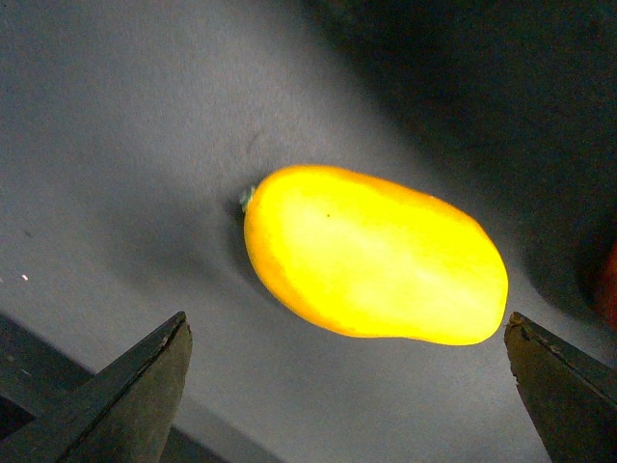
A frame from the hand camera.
pixel (302, 164) z-depth ... 15.7cm
pixel (346, 263) z-depth ... 12.4cm
pixel (151, 422) z-depth ... 8.0cm
pixel (175, 68) z-depth ... 14.1cm
pixel (421, 189) z-depth ... 17.2cm
pixel (503, 227) z-depth ... 18.4cm
point-to-point distance pixel (175, 68)–pixel (181, 340) ... 10.2cm
